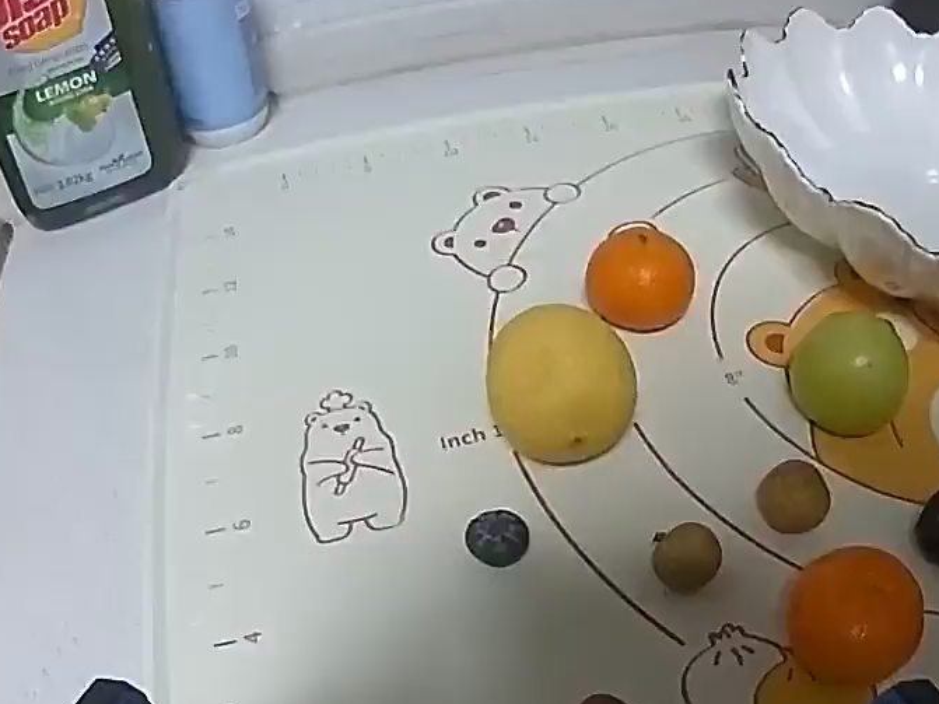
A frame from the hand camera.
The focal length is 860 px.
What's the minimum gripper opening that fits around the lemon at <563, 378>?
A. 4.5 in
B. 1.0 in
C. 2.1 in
C.
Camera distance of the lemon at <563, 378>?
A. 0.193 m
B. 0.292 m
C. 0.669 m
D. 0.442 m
B.
